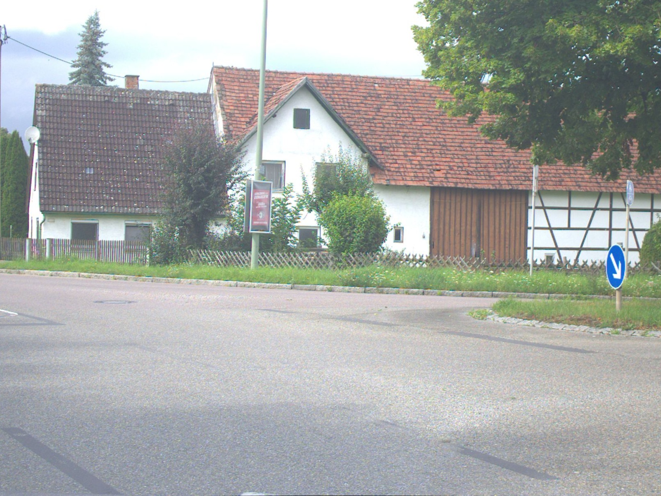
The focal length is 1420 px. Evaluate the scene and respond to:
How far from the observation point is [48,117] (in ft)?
195

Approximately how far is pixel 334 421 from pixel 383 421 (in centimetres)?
37

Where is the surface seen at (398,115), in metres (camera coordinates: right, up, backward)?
(2.87, 5.61, -60.15)

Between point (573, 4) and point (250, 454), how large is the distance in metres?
11.5

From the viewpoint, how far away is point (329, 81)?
60.9m

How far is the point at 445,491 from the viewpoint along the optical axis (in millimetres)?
7933

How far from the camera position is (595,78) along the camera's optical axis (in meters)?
22.3

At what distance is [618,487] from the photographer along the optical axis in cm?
798

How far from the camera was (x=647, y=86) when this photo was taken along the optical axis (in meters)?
20.4

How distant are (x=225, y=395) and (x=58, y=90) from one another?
48.0m

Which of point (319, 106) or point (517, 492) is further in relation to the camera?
point (319, 106)

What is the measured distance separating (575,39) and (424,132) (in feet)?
136

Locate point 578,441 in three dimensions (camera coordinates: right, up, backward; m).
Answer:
(1.69, -1.31, -9.62)

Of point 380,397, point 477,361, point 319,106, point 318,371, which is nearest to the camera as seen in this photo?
point 380,397

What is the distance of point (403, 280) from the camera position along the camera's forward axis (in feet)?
101

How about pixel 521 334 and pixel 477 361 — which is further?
pixel 521 334

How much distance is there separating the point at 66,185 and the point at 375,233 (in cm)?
2058

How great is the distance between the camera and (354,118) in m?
56.8

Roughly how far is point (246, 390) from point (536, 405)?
8.28ft

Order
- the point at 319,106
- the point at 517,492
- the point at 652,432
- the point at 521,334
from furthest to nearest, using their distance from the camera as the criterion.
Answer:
the point at 319,106, the point at 521,334, the point at 652,432, the point at 517,492

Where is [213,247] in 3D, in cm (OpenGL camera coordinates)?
(-343, 2, -4153)

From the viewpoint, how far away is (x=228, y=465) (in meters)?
8.64

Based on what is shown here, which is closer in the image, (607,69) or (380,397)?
(380,397)
